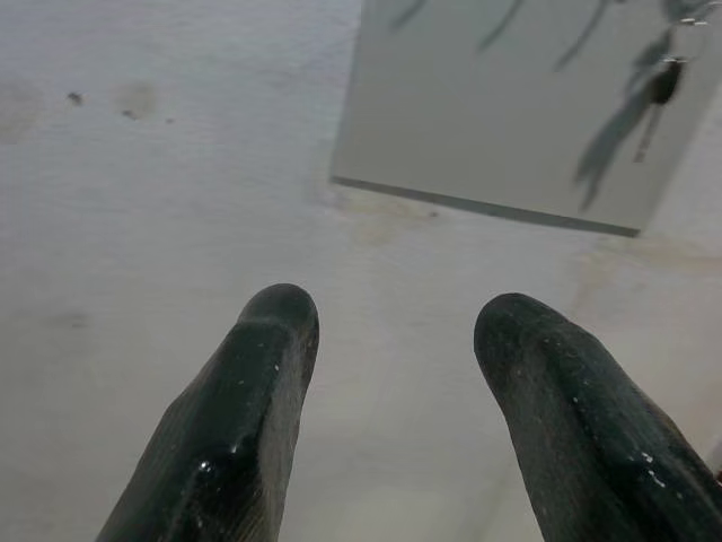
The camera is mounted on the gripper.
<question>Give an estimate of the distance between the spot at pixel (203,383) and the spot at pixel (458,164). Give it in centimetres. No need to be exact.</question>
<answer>33 cm</answer>
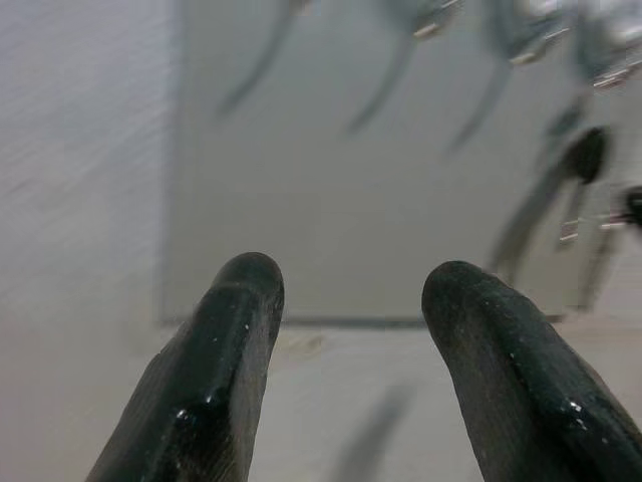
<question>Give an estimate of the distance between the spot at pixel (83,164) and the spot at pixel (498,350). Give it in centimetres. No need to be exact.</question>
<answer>18 cm</answer>
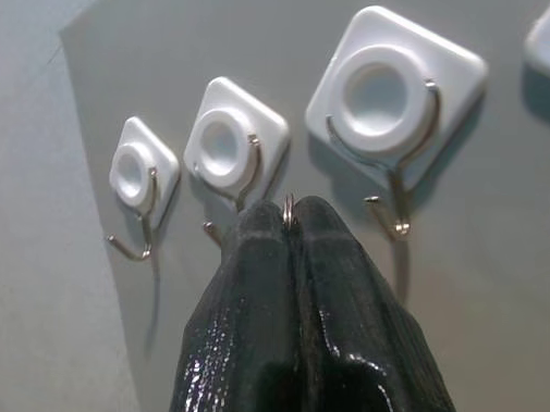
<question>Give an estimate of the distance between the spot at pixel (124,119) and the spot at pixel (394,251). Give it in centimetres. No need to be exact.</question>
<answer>14 cm</answer>
